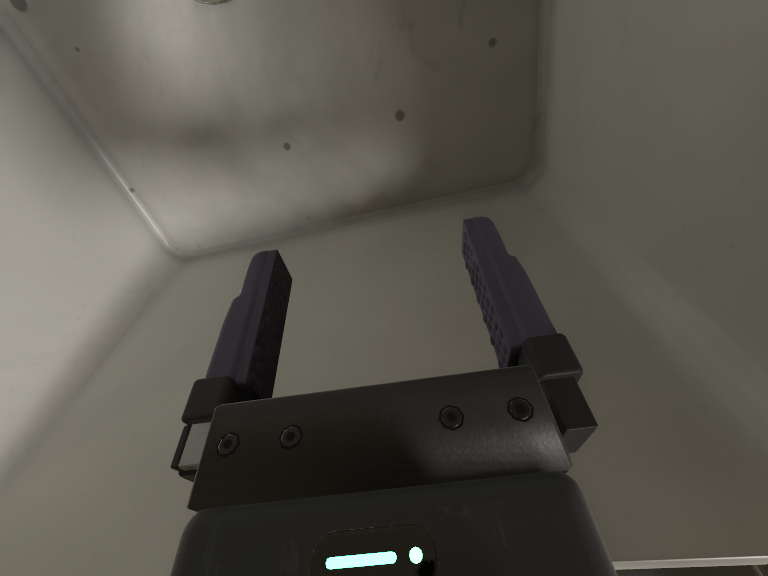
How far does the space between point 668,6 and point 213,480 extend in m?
0.261

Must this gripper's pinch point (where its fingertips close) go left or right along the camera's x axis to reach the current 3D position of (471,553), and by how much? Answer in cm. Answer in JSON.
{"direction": "right", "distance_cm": 1.7}

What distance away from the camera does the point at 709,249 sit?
168mm

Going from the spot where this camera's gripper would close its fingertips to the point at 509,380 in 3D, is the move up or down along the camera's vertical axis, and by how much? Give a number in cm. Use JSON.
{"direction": "down", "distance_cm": 3.3}

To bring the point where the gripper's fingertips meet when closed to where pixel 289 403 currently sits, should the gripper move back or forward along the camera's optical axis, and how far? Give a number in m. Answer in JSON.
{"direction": "back", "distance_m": 0.059}

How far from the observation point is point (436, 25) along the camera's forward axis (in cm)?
27.3

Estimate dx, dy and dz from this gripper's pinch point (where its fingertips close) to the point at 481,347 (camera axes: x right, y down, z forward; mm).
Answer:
(68, 53, 87)

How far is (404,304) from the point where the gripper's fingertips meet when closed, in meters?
0.138

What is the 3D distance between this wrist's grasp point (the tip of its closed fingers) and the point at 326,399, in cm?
7.1

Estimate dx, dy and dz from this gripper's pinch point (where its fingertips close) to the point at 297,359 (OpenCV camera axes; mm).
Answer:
(-59, 67, 117)

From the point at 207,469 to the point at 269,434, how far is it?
0.013 metres

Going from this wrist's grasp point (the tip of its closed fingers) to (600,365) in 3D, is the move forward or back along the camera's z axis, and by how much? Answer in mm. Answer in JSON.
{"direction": "forward", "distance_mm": 59}

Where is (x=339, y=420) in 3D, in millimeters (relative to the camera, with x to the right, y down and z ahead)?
(-9, 26, 67)

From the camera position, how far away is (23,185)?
27.6cm

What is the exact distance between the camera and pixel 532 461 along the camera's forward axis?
0.057m

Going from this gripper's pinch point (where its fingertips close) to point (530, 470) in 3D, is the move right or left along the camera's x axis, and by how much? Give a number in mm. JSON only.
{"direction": "right", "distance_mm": 29}

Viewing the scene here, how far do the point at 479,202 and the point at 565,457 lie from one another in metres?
0.324

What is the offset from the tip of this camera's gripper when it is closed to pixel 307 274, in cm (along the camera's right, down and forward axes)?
(-7.0, 0.1, 19.7)

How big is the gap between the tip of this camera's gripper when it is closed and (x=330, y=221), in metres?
0.267

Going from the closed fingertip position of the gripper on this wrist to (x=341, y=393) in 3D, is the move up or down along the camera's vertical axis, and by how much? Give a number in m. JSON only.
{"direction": "down", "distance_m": 0.037}
